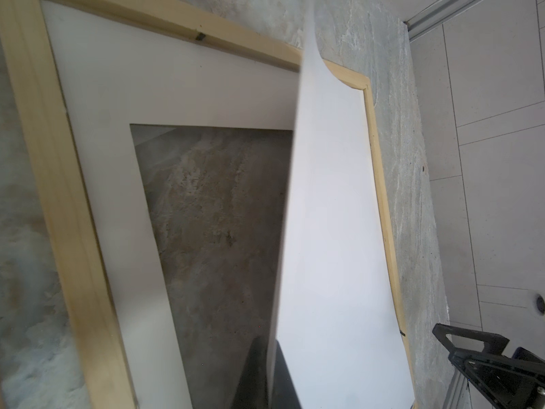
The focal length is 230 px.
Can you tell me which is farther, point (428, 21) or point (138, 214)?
point (428, 21)

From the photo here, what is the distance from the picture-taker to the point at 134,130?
128 mm

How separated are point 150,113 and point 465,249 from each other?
2.237 feet

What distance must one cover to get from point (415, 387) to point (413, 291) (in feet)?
0.47

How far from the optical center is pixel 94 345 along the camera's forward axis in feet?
0.33

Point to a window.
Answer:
(105,149)

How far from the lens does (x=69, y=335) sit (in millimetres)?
97

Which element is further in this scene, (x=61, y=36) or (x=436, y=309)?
(x=436, y=309)

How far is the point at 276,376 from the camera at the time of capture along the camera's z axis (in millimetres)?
67

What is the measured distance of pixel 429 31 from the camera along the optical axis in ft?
1.79

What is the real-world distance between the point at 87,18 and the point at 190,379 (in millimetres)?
197

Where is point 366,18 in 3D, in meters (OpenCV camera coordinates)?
(0.141, -0.262, 0.369)

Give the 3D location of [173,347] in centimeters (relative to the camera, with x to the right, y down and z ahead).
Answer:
(-5.8, 7.9, 12.7)

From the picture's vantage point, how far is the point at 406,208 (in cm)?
41.5

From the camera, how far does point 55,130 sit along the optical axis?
101 millimetres

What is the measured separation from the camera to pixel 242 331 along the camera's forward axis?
0.527ft

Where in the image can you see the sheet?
(335, 230)

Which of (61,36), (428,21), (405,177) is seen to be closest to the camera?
(61,36)

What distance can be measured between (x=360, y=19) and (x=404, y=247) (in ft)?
1.09
